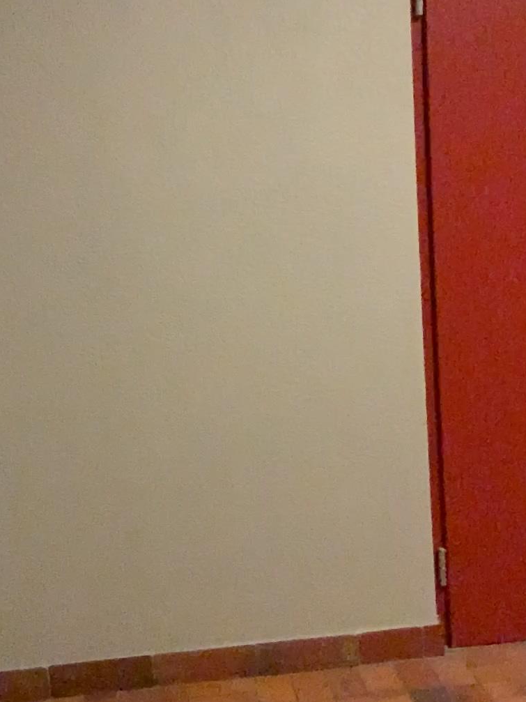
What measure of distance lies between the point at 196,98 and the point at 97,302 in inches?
24.4

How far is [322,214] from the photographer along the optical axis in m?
3.09

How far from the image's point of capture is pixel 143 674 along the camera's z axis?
10.6 ft

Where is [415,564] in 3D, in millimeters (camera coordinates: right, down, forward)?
(449, 627, 3285)

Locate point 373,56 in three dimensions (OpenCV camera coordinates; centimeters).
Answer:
(30, -80, 304)

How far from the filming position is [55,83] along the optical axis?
2.95 meters

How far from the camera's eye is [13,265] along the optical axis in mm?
3018

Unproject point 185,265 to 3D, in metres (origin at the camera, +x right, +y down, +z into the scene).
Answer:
(-0.21, -0.23, 3.07)

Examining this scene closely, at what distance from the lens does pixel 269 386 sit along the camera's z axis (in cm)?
315

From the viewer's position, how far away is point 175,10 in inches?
117

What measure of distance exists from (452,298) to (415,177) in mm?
362

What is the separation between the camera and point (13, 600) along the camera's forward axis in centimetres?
315

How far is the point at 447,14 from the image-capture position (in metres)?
3.08

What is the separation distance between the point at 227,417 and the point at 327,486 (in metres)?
0.35

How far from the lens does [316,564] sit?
324 cm
